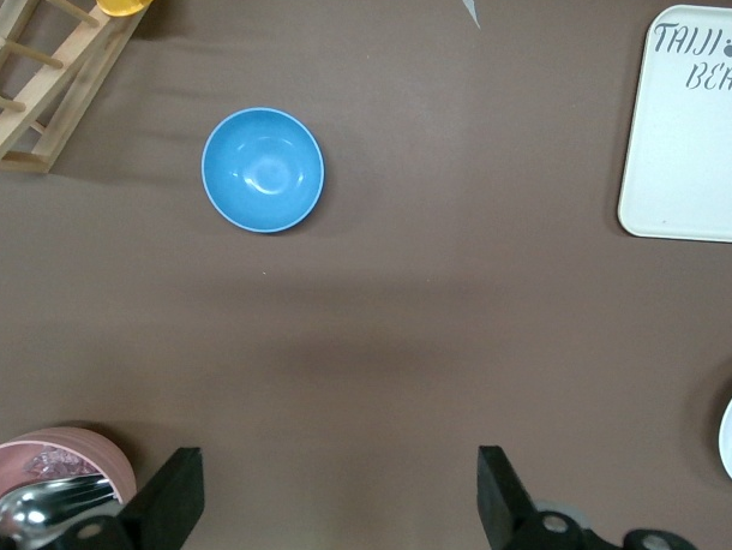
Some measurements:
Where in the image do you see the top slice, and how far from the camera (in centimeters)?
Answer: No top slice in view.
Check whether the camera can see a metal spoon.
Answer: Yes.
